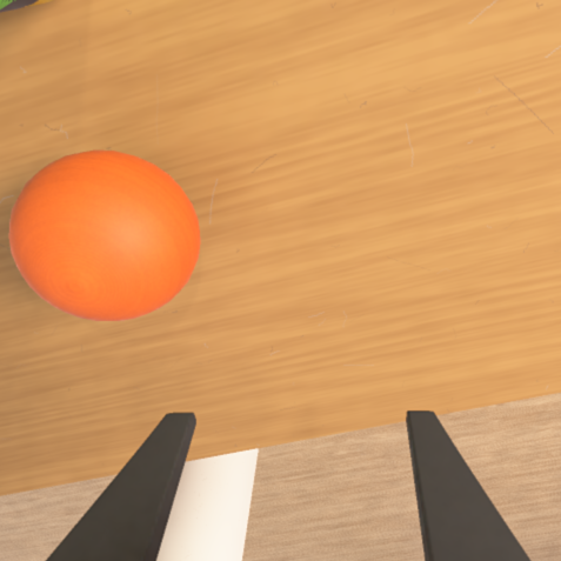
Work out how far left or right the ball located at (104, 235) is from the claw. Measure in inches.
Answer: Left: 2.3 inches.
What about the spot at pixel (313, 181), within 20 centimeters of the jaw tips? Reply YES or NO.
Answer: YES.
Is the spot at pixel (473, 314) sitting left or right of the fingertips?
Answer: Right.
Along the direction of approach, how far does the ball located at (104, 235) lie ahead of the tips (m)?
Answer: 0.043 meters.
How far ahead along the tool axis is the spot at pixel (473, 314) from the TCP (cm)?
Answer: 9.7 centimeters.
